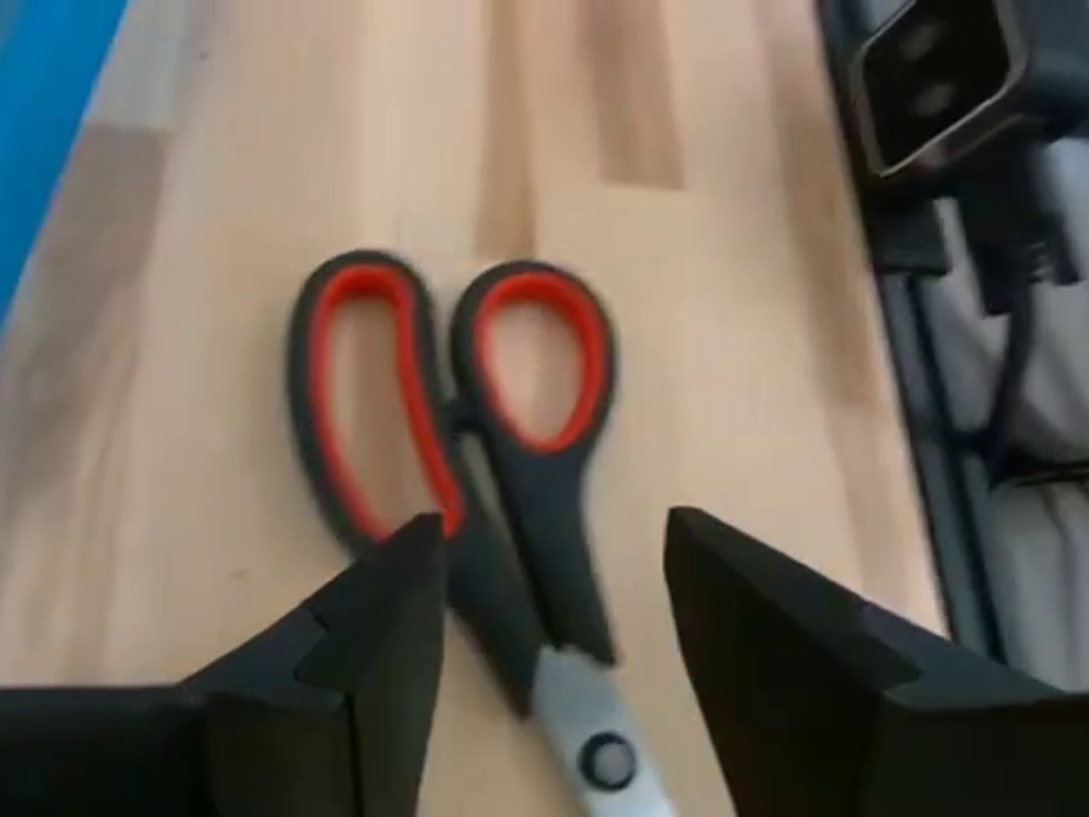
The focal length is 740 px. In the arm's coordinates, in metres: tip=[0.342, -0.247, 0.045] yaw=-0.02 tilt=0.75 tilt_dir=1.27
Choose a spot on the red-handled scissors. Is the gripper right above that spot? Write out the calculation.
Red-handled scissors: pixel (529, 609)
Where the gripper would land: (483, 585)
Error right in the image ≈ 0.010 m
Error up in the image ≈ -0.005 m
Image right, in the arm's axes = (cos(yaw), sin(yaw)) = (cos(-0.02), sin(-0.02)) = (1.000, -0.020)
Image up, in the arm's axes = (-sin(yaw), cos(yaw)) = (0.020, 1.000)
Move = error right × image right + error up × image up = 0.010 × (1.000, -0.020) + (-0.005) × (0.020, 1.000) = (0.010, -0.005) m
New position = tip + move = (0.342, -0.247) + (0.010, -0.005) = (0.352, -0.252) m
Distance to move = √(0.010² + (-0.005)²) = 0.011 m
Lined up (within 0.02 m)? 0.011 < 0.02, so yes
